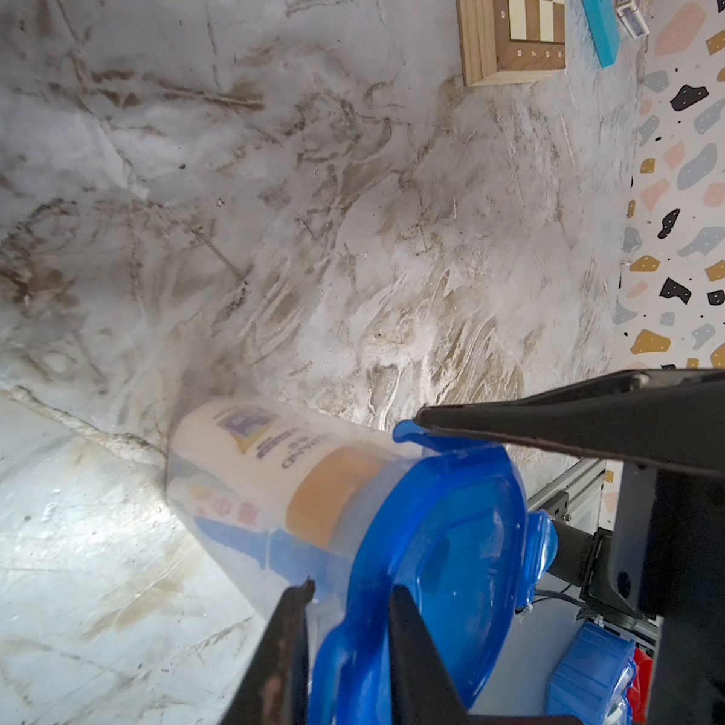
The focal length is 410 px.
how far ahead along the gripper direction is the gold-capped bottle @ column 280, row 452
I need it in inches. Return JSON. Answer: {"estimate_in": 2.1}
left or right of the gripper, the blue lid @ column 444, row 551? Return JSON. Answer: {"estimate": "right"}
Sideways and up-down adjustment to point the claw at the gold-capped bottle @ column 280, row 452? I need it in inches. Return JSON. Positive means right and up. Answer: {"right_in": -1.0, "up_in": 0.1}
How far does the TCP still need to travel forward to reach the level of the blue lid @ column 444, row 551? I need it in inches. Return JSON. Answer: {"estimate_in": 0.8}
